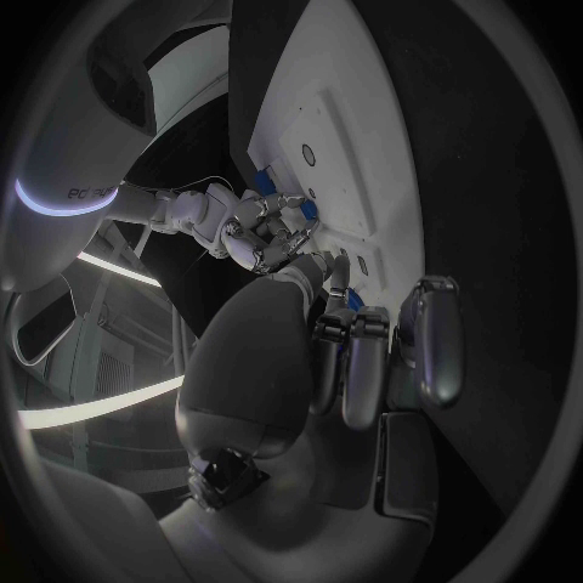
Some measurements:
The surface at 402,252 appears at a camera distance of 0.136 m.
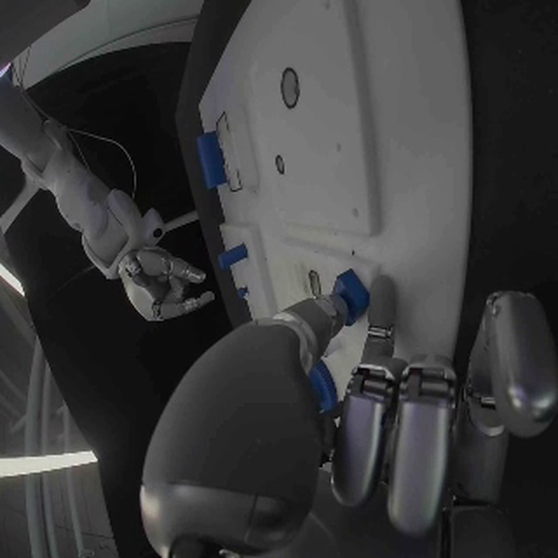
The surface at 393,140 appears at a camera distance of 0.106 m.
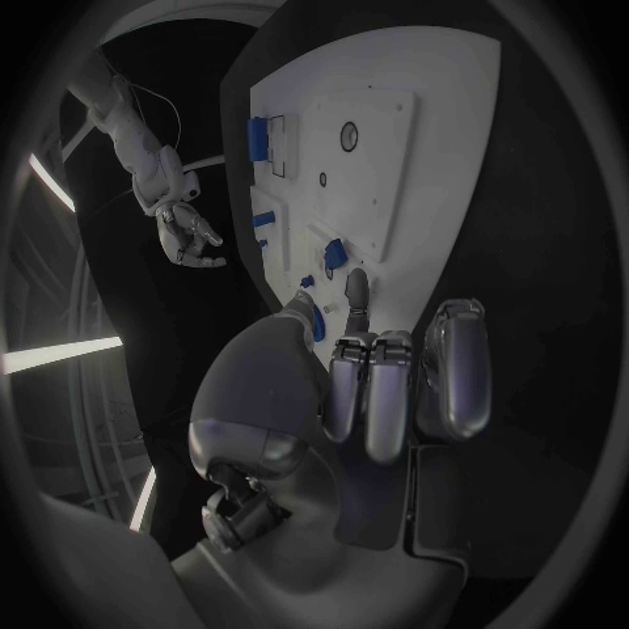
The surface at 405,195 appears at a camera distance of 0.120 m.
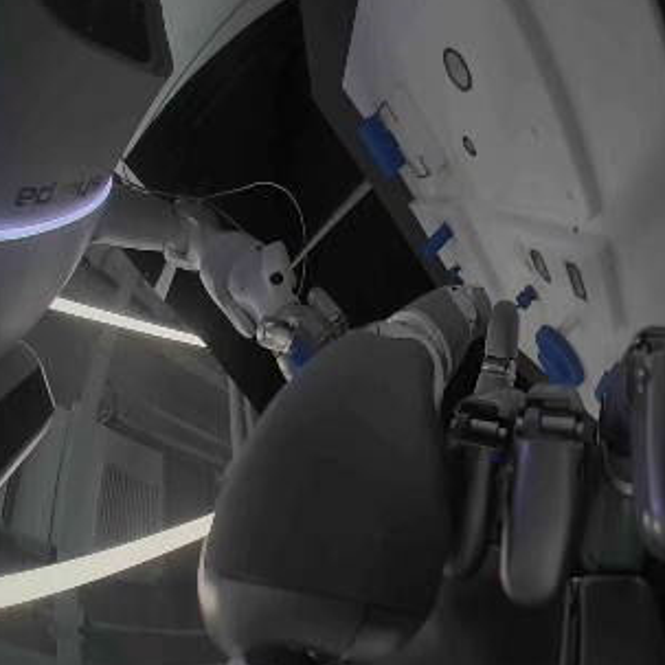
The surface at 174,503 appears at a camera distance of 2.622 m.
